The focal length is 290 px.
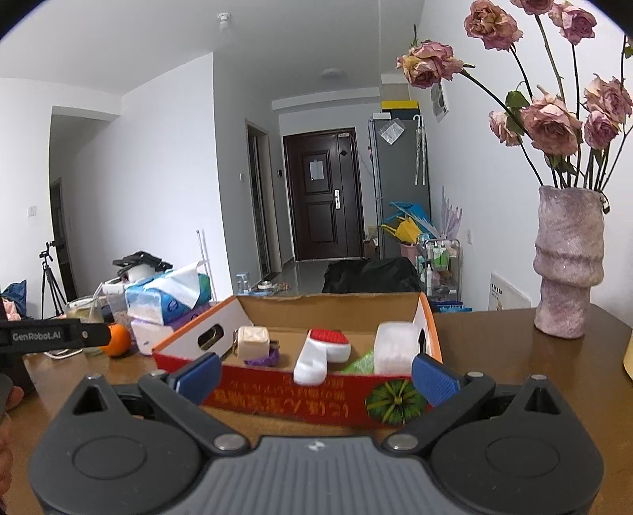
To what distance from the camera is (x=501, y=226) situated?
1.156 meters

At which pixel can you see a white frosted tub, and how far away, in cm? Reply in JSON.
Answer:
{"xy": [396, 349], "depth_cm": 26.7}

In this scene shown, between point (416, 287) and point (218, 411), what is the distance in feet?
4.262

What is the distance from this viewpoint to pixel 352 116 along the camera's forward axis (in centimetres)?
410.6

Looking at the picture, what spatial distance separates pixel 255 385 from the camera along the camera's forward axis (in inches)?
11.17

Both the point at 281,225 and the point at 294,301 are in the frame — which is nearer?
the point at 294,301

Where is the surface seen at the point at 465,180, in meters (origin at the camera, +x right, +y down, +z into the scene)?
(0.917, -0.656, 1.583)

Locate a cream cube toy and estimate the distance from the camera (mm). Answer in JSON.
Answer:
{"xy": [253, 342], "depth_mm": 382}

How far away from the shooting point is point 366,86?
3.610 meters

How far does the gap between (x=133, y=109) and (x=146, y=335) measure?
11.368 feet

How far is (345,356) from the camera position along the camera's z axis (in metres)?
0.328

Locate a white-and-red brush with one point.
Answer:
(323, 355)

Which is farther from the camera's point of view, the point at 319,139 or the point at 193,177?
the point at 319,139

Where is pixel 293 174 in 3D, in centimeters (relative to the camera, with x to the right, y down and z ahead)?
(-40.2, -183.2, 460.1)

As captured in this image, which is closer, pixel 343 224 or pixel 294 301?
pixel 294 301

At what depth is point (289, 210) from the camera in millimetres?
4752

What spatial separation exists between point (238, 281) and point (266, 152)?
2.058 meters

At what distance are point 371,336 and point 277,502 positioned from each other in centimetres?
44.0

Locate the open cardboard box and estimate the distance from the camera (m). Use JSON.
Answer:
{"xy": [293, 400], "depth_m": 0.279}

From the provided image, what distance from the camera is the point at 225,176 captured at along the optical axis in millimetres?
2730

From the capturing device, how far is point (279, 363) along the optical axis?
419 millimetres
